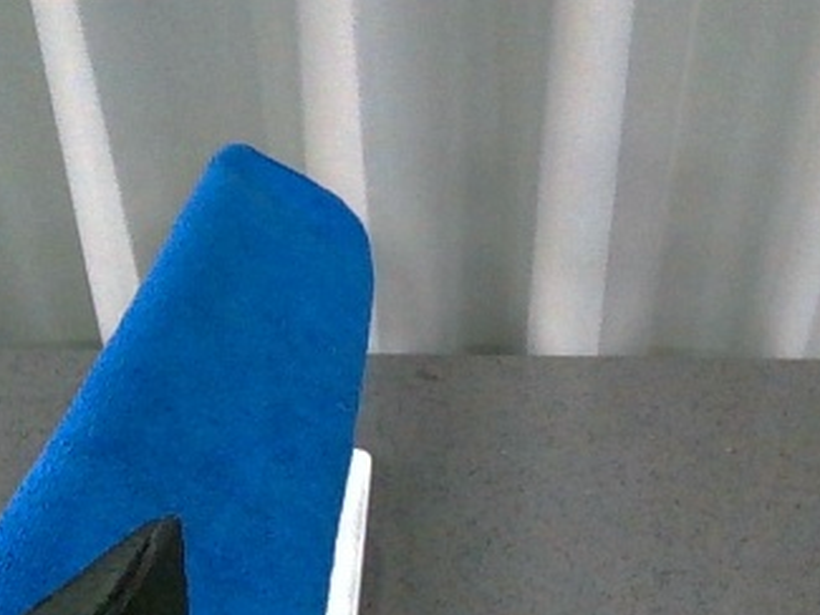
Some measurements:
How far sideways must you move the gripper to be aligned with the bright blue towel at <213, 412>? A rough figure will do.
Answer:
Maybe 3 in left.
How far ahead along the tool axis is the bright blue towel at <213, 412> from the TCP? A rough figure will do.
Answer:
I'd say 6 in.
